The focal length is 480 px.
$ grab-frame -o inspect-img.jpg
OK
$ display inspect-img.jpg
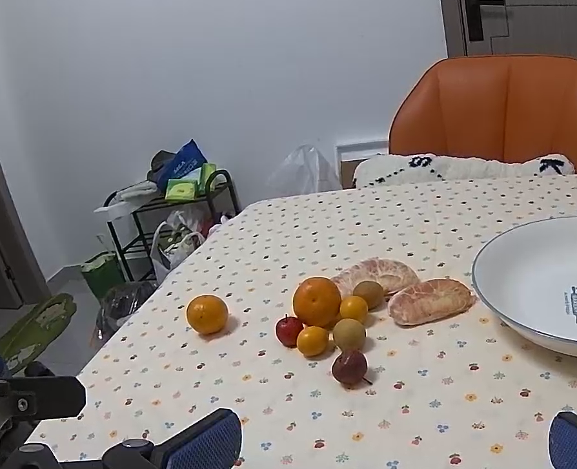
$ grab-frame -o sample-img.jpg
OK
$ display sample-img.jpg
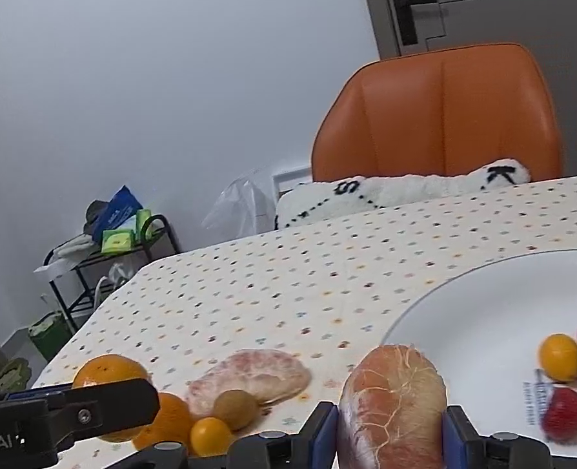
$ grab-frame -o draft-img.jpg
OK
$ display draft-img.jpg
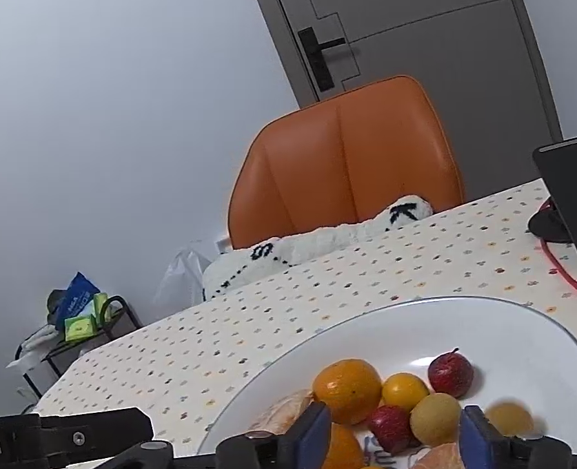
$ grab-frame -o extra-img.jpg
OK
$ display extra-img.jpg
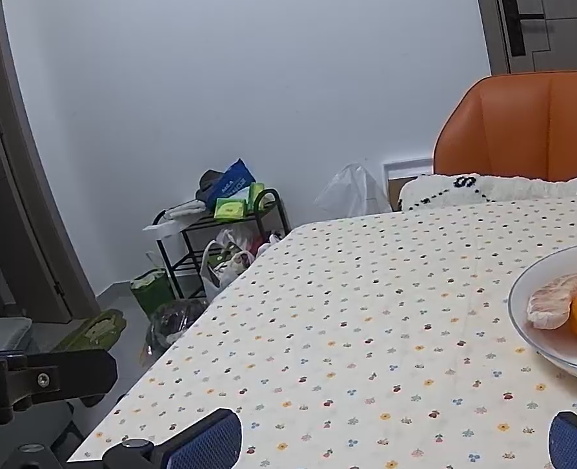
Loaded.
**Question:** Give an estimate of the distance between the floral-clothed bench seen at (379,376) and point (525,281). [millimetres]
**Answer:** 149 mm

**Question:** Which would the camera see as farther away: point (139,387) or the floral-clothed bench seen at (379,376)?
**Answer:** Point (139,387)

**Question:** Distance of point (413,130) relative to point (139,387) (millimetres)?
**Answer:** 1641 mm

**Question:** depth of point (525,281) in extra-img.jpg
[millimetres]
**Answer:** 373 mm

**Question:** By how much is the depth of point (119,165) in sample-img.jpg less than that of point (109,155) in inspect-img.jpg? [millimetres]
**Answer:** 366 mm

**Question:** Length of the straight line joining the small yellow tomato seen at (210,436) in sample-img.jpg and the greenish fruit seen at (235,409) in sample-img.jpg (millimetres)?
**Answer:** 27 mm

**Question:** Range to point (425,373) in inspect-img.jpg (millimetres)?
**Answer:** 323 mm

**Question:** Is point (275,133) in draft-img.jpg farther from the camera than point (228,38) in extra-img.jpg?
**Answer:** No

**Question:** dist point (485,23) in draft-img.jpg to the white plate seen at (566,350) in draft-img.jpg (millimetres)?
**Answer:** 1633 mm

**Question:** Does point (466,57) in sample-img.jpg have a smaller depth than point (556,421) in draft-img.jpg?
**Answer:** No

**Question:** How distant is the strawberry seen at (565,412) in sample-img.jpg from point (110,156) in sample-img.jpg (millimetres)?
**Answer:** 2066 mm

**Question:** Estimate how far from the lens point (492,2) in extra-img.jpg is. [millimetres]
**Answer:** 1525 mm

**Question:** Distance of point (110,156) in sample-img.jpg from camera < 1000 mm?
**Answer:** No

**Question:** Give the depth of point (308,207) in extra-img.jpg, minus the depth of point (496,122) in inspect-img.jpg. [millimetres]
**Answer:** 1256 mm

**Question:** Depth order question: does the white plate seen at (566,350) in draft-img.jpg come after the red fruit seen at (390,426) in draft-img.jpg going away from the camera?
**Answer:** No

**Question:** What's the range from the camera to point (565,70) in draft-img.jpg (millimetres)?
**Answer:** 1333 mm

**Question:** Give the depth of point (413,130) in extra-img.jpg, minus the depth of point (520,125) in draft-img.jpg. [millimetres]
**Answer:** 268 mm

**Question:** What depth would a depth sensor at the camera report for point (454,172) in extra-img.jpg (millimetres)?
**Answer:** 995 mm

